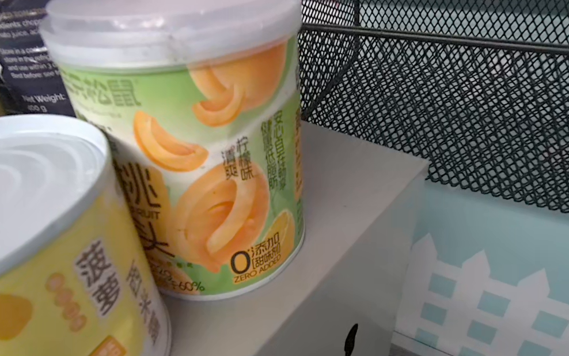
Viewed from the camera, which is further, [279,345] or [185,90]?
[279,345]

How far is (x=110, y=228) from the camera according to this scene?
3.58 inches

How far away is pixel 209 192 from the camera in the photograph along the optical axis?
4.50 inches

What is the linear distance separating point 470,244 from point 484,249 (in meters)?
0.01

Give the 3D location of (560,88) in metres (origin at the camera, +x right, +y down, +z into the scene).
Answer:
(0.125, -0.037, 0.180)

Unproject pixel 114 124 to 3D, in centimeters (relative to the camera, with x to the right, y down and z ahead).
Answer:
(-4.5, -1.3, 10.5)

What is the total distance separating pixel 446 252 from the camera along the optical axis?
0.46 m

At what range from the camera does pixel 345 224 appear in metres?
0.17

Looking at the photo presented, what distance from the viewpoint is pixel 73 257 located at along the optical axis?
0.268 feet

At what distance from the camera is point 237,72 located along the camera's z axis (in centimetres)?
10.3

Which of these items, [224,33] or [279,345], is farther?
[279,345]

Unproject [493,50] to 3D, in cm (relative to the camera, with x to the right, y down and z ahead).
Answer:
(9.6, -5.4, 18.5)

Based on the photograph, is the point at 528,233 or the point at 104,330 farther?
the point at 528,233

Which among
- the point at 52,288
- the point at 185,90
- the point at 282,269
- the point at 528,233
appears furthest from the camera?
the point at 528,233

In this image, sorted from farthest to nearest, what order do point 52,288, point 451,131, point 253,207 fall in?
point 451,131 > point 253,207 > point 52,288

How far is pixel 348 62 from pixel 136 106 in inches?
6.00

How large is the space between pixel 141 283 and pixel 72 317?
0.89 inches

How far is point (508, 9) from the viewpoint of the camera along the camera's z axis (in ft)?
1.01

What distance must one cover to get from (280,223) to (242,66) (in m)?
0.06

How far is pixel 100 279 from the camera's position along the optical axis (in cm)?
8.9

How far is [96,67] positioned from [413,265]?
0.47m

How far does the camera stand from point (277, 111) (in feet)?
0.39

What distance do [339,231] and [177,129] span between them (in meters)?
0.09
